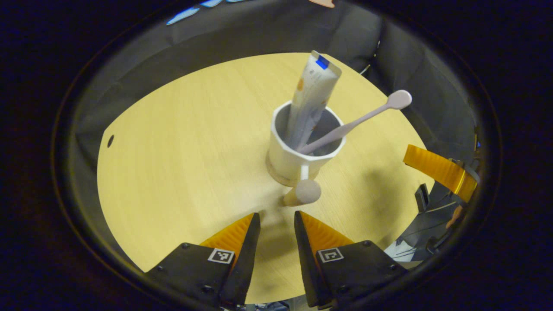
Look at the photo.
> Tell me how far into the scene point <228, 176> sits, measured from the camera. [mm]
Roughly 216 millimeters.
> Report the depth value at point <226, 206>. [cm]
It's 19.6 centimeters away.
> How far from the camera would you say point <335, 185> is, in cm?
21.8 centimeters from the camera.
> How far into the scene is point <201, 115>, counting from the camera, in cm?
That's 26.1 centimeters.
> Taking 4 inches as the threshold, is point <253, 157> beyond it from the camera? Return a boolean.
True
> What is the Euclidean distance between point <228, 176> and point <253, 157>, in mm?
Around 57 millimeters, point to point.
